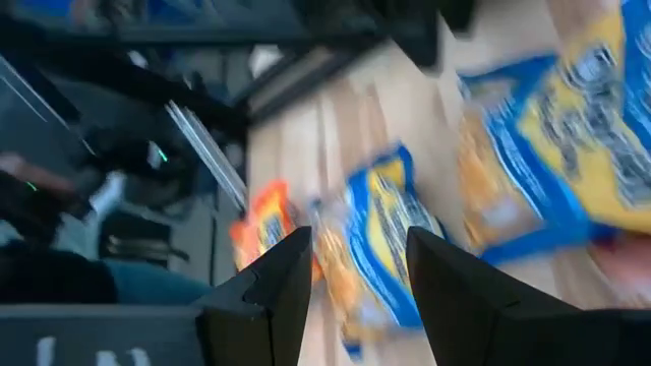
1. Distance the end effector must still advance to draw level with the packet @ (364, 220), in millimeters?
125mm more.
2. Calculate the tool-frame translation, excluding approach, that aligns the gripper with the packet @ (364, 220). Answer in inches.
Shift 0.6in right and 2.2in down.
